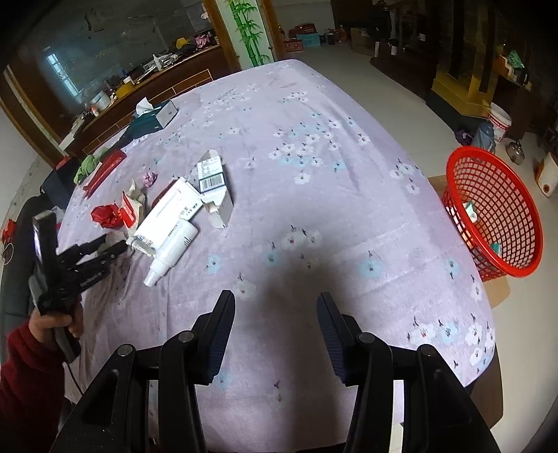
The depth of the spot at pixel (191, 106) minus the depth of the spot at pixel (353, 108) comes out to 170 millimetres.
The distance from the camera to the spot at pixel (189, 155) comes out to 361 millimetres.
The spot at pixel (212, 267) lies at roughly 239 millimetres from the camera.
